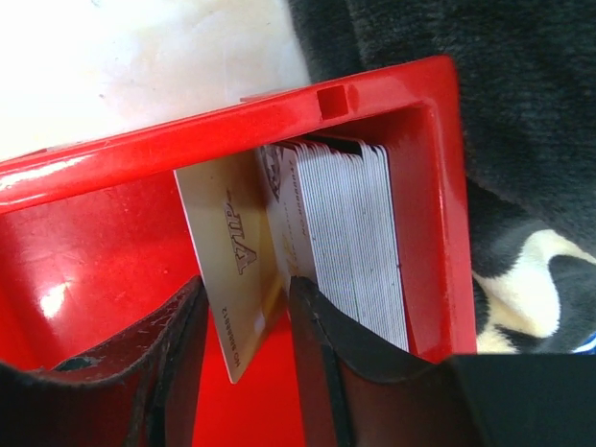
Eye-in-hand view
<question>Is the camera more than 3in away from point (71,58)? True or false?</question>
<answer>true</answer>
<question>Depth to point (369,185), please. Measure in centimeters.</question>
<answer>12.8cm</answer>
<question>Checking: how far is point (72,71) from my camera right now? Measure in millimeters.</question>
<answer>145mm</answer>
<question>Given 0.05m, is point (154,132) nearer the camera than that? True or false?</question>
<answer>false</answer>
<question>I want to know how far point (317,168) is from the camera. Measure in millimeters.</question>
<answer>122mm</answer>
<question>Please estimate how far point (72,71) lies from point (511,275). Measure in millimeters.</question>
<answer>167mm</answer>
